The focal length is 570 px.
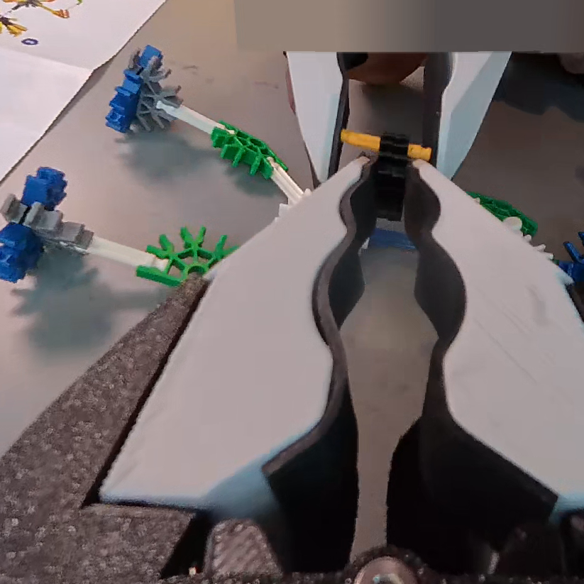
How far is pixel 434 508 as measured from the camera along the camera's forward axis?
171 mm

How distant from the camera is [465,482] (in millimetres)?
71

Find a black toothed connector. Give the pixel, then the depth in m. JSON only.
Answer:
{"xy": [390, 187], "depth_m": 0.145}

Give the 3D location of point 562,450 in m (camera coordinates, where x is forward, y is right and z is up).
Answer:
(0.066, 0.034, -0.019)

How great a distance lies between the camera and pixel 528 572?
5.7 cm

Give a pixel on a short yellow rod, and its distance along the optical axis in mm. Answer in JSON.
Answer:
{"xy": [357, 138], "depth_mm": 152}

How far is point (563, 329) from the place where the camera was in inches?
3.20

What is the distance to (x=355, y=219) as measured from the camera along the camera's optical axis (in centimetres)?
11.5

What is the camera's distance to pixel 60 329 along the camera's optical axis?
0.661 feet

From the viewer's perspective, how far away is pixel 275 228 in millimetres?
111

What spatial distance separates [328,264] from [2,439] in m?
0.124

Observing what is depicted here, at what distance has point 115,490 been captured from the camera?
0.237 ft

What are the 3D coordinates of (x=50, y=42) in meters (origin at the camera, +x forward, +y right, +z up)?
(0.287, -0.108, 0.121)
